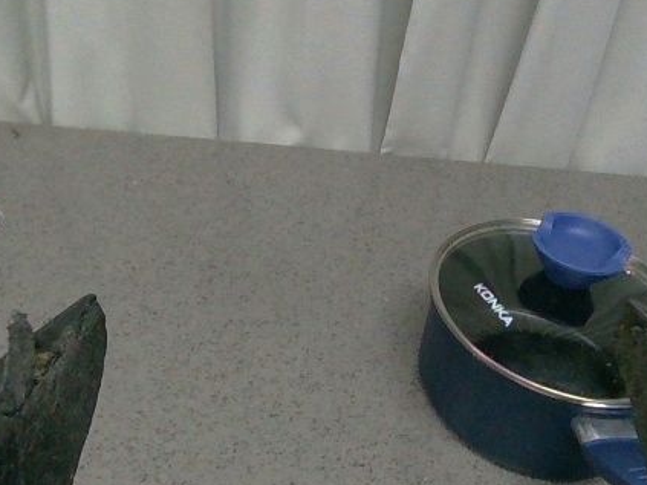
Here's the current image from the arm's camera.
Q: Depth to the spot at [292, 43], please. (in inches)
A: 25.9 inches
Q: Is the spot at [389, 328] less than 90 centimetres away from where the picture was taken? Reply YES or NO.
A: YES
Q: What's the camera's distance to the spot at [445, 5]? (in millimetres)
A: 611 millimetres
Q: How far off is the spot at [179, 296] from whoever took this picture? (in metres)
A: 0.504 metres
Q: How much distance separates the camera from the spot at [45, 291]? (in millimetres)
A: 497 millimetres
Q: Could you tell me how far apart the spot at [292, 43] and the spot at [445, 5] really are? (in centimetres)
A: 16.6 centimetres
